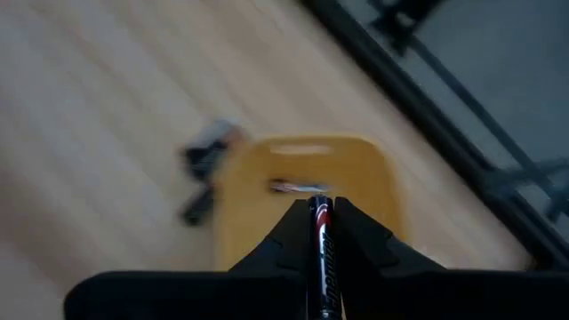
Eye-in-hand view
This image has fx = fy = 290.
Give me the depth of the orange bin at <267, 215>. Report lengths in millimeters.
Close to 205mm.
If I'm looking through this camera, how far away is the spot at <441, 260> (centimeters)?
It's about 22.9cm away.
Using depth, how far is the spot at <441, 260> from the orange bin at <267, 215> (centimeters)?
Looks like 14.5cm.
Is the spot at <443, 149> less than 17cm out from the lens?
No.
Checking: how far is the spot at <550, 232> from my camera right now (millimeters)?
239mm.
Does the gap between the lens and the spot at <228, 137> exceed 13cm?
Yes.
